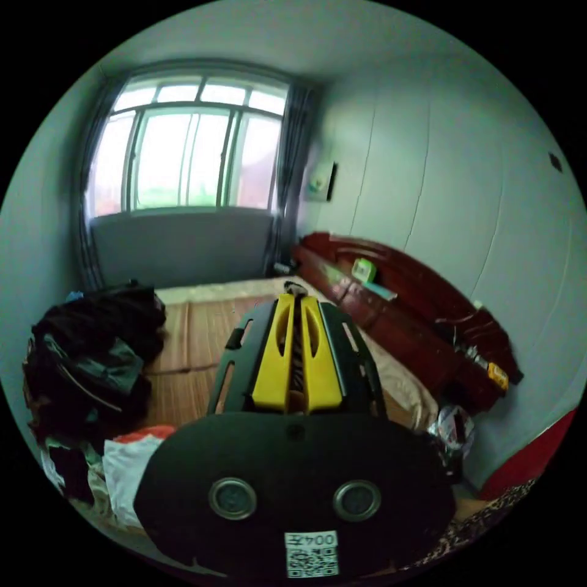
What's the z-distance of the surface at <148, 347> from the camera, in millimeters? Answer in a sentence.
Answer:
Looking through the camera, the surface at <148, 347> is about 846 mm away.
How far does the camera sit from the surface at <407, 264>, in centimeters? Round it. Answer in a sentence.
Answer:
Along the camera's viewing axis, the surface at <407, 264> is 130 cm out.
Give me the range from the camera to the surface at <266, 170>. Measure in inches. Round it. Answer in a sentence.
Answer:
The surface at <266, 170> lies at roughly 90 in from the camera.
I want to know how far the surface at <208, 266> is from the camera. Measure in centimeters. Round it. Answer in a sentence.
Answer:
The estimated depth of the surface at <208, 266> from the camera is 243 cm.
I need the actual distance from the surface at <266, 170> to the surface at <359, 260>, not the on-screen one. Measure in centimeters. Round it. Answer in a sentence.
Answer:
In the real scene, the surface at <266, 170> and the surface at <359, 260> are separated by 209 cm, point to point.
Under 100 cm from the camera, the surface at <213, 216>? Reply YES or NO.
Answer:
NO
